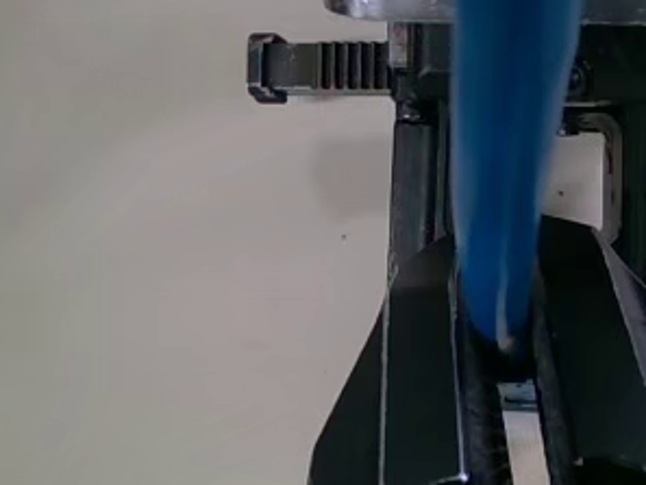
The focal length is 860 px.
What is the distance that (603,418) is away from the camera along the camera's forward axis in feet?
0.207

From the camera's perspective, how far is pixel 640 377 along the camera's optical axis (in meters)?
0.066

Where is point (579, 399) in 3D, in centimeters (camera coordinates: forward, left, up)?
(6.4, -2.0, -1.2)

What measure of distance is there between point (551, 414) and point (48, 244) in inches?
5.86

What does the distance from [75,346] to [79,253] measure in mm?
20

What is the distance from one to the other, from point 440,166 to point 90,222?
0.090 m

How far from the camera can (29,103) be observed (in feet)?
0.661

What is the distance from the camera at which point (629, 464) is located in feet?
0.197

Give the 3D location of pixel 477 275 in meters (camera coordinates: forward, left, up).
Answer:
(0.070, -0.013, -0.003)

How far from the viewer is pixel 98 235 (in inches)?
7.51

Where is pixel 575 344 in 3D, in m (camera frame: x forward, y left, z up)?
(0.069, -0.021, -0.008)

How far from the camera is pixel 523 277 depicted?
0.229ft

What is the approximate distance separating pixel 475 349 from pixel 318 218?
0.348 ft

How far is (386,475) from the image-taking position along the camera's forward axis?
0.065 m

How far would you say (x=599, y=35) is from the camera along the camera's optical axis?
0.104 m

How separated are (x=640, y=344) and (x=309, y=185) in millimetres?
117

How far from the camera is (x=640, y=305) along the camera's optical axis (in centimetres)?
7.4
